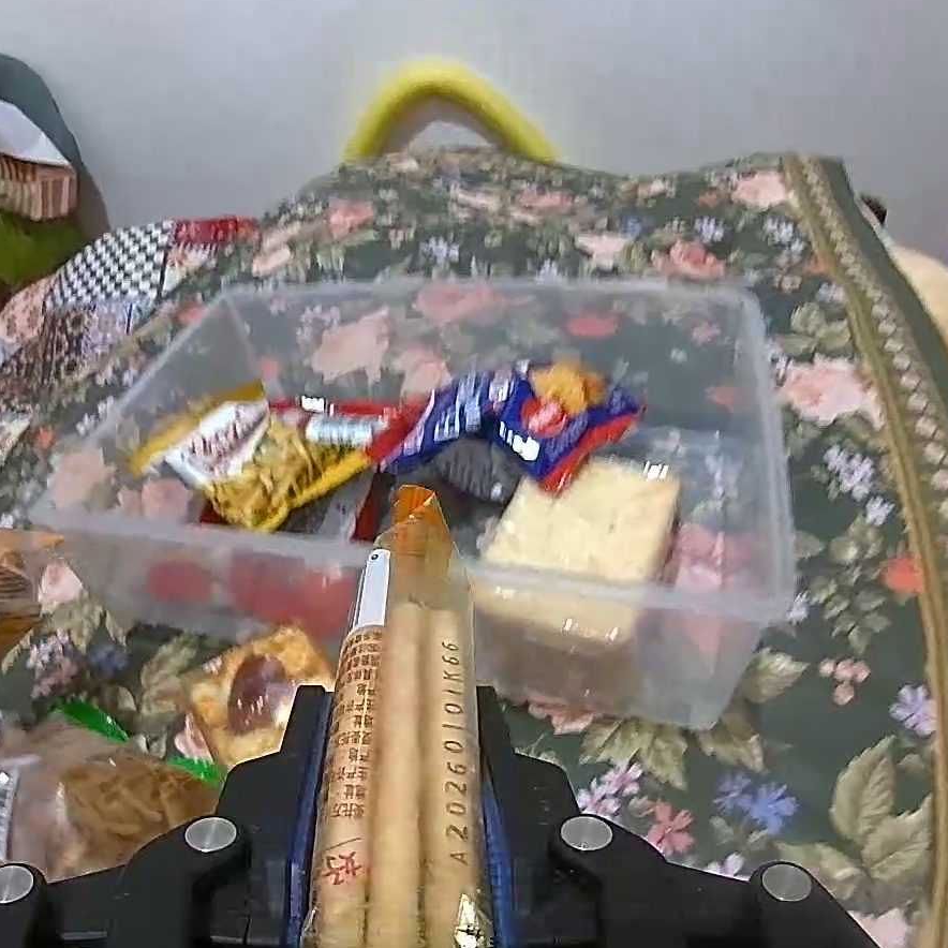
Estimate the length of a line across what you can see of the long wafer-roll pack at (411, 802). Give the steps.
Real size ≈ 2.1 cm
Edges: (319, 809), (480, 797)
Size in the image = √((480 − 319)² + (809 − 797)²) = 161 px
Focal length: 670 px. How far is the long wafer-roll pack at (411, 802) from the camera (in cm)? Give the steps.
Depth = focal length × real size / size in the image = 670 × 2.1 / 161 = 8.7 cm
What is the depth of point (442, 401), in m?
0.268
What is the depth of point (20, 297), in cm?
99.0
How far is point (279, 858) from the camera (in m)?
0.075
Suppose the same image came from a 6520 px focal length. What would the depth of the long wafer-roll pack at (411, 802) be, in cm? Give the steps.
Depth = focal length × real size / size in the image = 6520 × 2.1 / 161 = 85.0 cm
